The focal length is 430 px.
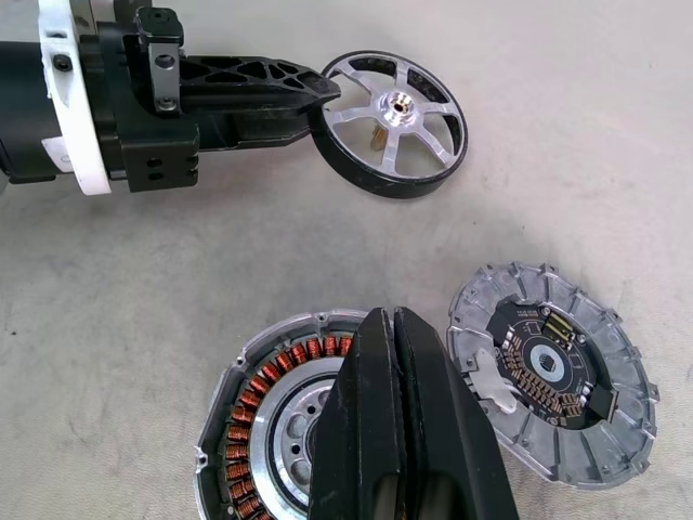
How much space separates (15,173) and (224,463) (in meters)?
0.126

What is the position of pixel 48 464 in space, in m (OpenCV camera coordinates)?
(-0.103, 0.071, 0.149)

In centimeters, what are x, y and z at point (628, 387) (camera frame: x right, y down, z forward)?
(10.9, 4.8, 16.2)

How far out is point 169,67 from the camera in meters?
0.141

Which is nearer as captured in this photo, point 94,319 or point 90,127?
point 90,127

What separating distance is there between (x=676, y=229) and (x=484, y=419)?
8.58 inches

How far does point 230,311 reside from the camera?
0.598ft

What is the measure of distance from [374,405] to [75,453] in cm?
13.8

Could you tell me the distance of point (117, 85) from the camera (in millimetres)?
141

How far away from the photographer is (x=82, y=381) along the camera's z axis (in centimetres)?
16.3

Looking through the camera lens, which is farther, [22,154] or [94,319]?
[94,319]

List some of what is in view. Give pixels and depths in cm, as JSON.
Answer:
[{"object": "spoked rotor", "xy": [395, 125], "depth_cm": 22.3}, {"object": "motor housing", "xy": [272, 424], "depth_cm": 13.9}, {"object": "ribbed grey lid", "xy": [551, 374], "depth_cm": 16.2}]

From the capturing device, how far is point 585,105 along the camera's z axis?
0.266m

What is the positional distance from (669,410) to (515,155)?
142mm

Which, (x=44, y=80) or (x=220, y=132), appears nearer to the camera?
(x=44, y=80)

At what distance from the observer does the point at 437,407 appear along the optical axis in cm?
6.7

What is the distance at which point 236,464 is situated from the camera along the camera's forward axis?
13.5cm

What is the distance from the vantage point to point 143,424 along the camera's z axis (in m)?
0.157
